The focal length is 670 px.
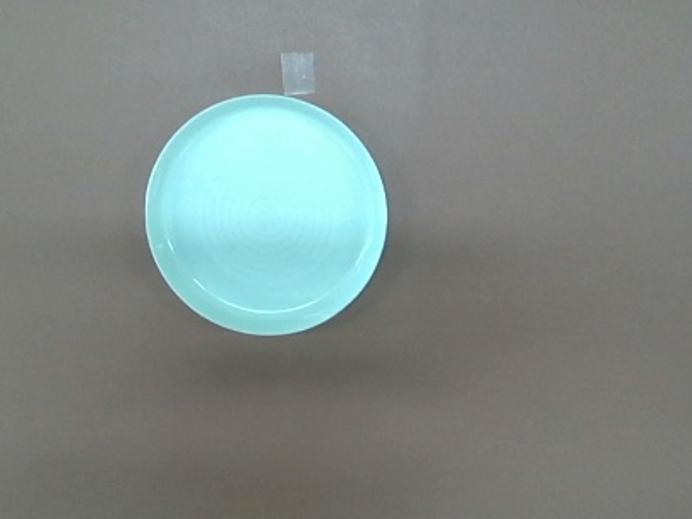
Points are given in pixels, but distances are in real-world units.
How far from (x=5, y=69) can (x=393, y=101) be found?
291 mm

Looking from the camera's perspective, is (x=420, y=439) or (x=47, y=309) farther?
(x=420, y=439)

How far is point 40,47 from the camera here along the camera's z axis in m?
0.49

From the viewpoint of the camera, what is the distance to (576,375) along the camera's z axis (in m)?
0.56

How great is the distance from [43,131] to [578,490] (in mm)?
533

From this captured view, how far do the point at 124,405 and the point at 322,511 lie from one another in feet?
0.64

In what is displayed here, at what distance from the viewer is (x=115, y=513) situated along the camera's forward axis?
563 millimetres

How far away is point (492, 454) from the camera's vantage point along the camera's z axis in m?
0.57

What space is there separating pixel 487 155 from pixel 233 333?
0.802ft

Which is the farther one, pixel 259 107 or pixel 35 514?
pixel 35 514

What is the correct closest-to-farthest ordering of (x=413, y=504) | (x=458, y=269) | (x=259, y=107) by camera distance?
1. (x=259, y=107)
2. (x=458, y=269)
3. (x=413, y=504)

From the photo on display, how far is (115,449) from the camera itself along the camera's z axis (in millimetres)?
552

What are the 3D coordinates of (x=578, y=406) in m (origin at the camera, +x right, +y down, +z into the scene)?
(0.195, 0.125, 0.564)

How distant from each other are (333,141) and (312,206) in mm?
52

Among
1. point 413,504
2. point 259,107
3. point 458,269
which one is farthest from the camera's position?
point 413,504

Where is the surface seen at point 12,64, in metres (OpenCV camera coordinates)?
(-0.249, -0.146, 0.489)

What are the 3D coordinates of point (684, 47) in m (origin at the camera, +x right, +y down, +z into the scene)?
(0.248, -0.156, 0.509)

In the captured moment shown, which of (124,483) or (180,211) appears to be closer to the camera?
(180,211)

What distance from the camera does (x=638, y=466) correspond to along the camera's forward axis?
0.58 meters

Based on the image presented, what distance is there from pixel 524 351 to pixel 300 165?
0.782 ft

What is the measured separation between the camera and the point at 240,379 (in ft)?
1.79

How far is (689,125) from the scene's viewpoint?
0.52 meters

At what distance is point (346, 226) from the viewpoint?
52.3 cm
